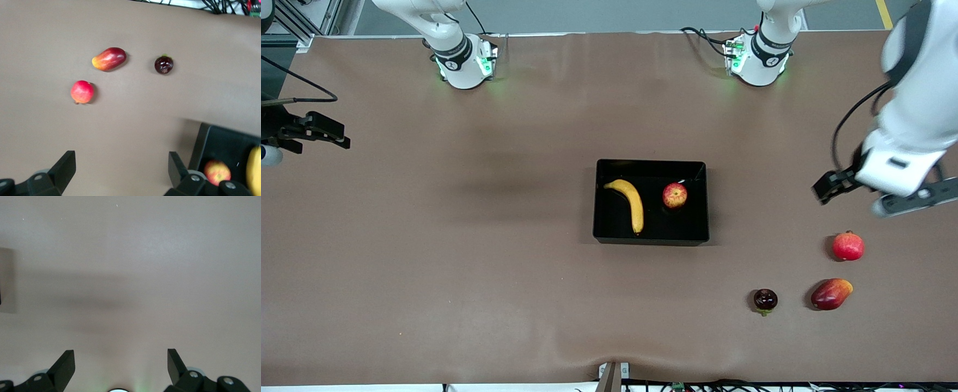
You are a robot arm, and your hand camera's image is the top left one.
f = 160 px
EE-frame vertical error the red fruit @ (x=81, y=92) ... 2 inches up
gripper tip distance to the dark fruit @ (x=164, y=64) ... 16 inches
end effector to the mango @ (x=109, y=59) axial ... 15 inches
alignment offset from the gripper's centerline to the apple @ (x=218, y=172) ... 11 inches right and 7 inches down
